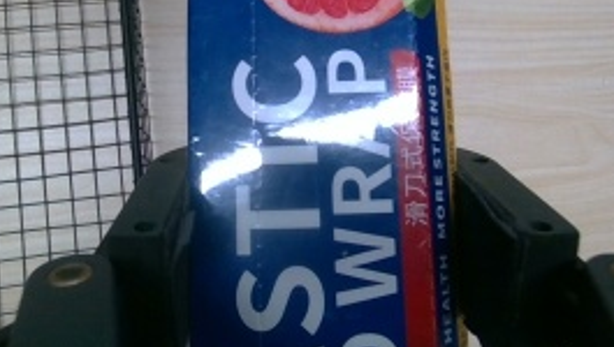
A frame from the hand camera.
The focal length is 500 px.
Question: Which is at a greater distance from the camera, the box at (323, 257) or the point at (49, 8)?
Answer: Probably the point at (49, 8).

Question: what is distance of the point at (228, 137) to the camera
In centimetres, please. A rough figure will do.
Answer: Approximately 8 cm.

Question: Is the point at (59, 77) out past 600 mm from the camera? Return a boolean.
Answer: False

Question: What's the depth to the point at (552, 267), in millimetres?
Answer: Roughly 71 mm from the viewpoint.

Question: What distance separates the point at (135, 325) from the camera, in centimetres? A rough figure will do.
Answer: Its depth is about 7 cm.

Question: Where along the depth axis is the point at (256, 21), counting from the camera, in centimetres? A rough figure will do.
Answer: The point at (256, 21) sits about 8 cm away.

